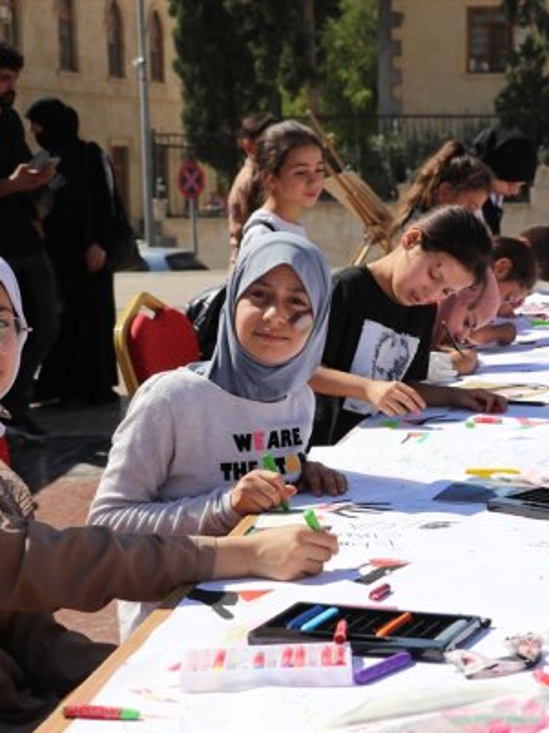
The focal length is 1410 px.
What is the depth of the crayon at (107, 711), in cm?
158.7
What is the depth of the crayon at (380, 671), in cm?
172.4
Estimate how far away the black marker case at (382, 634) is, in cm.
183.4
